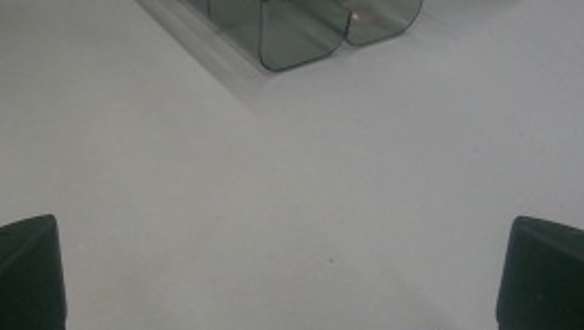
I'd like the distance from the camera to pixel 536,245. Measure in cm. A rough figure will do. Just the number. 8
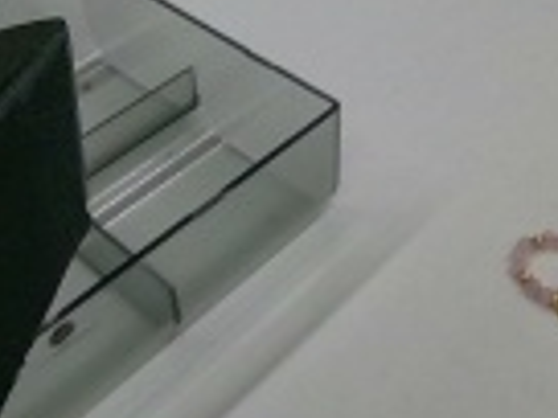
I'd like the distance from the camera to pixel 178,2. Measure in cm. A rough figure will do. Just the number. 35
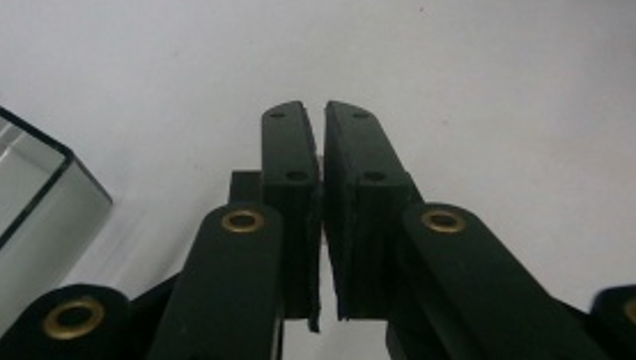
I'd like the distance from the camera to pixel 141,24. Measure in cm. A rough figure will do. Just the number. 18
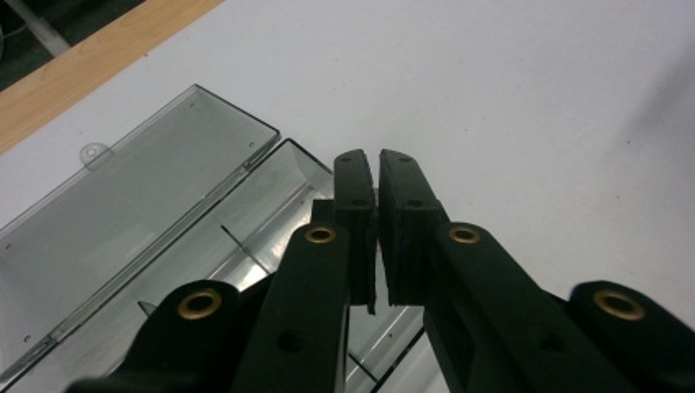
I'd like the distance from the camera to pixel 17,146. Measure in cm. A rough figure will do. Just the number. 28
